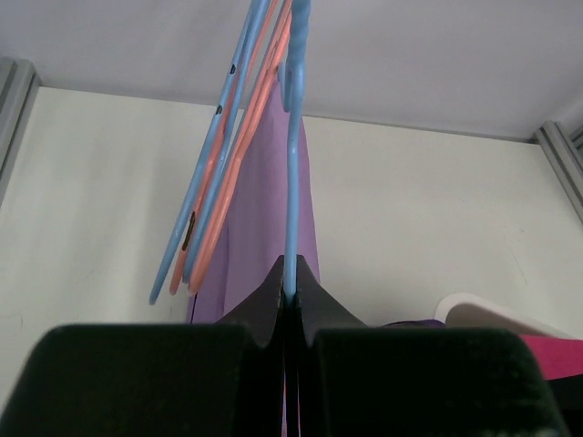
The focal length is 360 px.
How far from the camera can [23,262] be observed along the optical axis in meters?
0.442

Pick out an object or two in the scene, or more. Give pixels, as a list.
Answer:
- blue hanger [292, 164]

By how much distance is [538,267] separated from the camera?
0.611 metres

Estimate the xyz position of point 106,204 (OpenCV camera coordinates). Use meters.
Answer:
(-0.272, -0.018, 0.507)

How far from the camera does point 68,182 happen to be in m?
0.512

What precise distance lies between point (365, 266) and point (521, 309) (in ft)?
0.868

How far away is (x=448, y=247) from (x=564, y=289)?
0.215 metres

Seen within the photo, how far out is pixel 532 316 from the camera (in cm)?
55.6

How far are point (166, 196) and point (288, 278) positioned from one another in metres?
0.463

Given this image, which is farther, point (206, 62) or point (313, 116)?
point (313, 116)

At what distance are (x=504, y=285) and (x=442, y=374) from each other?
2.119ft

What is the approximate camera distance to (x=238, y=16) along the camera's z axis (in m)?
0.526

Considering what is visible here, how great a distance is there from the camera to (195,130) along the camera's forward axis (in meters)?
0.612

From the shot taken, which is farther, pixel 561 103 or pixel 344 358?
pixel 561 103

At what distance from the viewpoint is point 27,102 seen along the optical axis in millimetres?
557

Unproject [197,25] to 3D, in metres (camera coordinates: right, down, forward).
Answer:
(-0.148, -0.290, 0.534)

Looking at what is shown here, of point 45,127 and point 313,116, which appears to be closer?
point 45,127

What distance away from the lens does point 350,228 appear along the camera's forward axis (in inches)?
22.51
